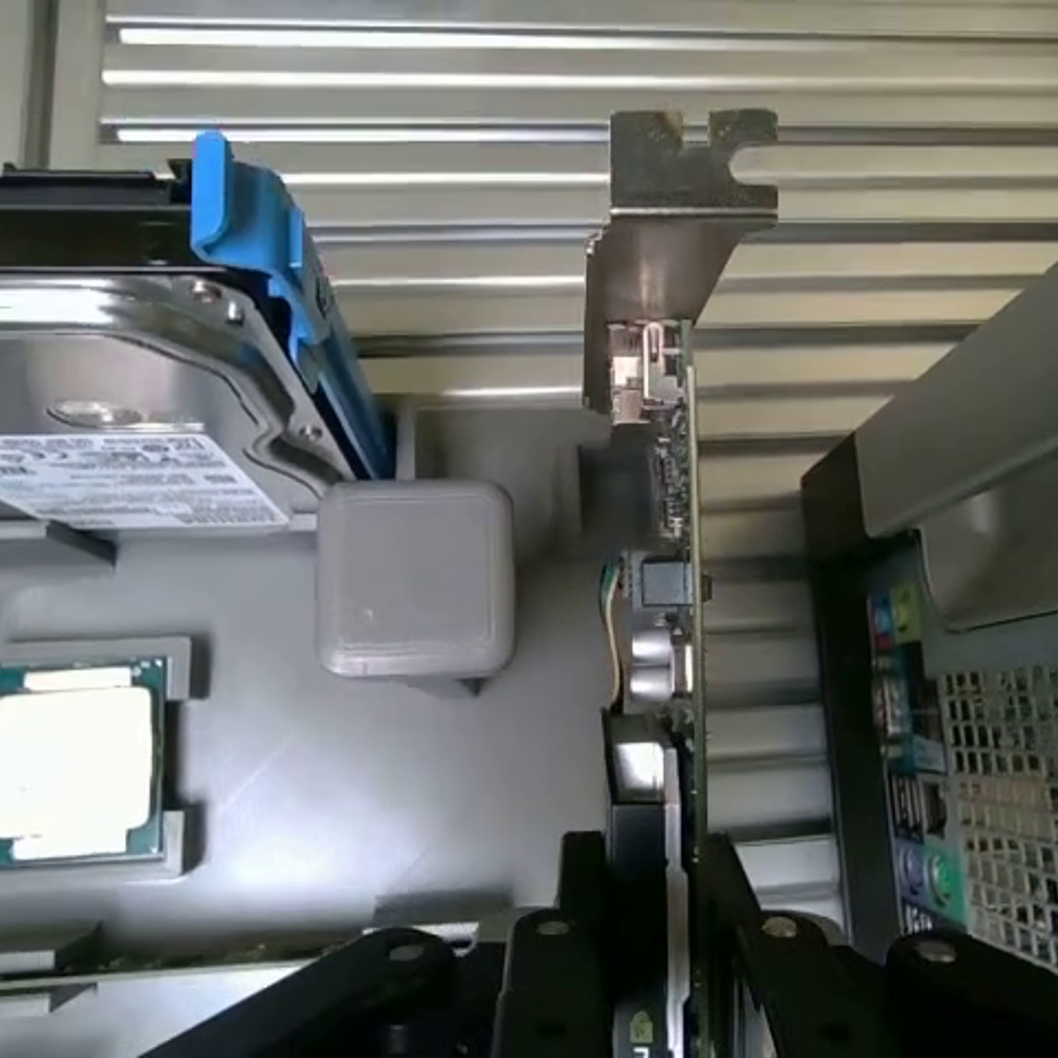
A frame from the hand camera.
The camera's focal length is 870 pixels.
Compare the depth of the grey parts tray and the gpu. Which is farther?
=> the grey parts tray
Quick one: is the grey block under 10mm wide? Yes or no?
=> no
